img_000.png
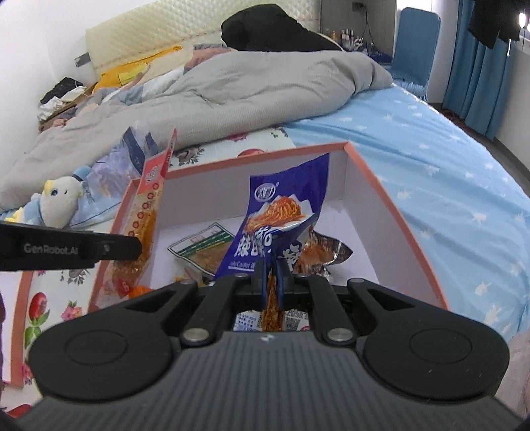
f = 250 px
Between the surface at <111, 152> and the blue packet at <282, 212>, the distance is 0.475 m.
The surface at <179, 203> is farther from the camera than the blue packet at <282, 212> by 0.219 m.
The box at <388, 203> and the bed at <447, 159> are 0.380 m apart.
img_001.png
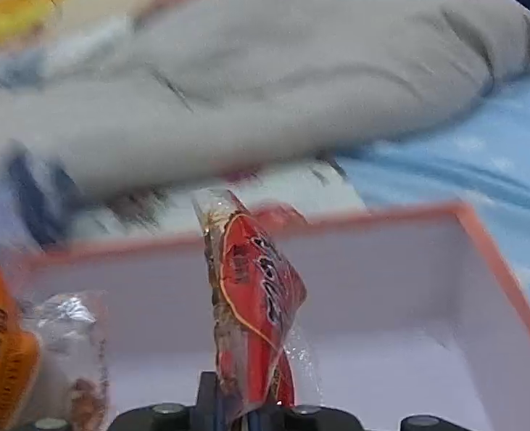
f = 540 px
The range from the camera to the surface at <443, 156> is 0.628 m.
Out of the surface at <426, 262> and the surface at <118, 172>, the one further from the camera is the surface at <118, 172>.
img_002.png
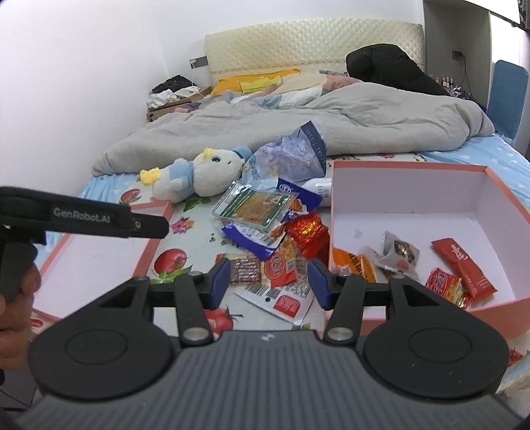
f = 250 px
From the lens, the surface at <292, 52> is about 1.652 m away.
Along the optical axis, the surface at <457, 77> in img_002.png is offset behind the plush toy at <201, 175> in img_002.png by 0.875 m.
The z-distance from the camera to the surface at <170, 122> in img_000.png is 0.549 m.
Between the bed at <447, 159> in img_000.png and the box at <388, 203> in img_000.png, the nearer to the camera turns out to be the box.
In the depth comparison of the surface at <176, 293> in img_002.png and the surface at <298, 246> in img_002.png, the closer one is the surface at <176, 293> in img_002.png.
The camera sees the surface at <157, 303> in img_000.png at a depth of 0.074 m.
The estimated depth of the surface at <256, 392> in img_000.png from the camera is 0.038 m.
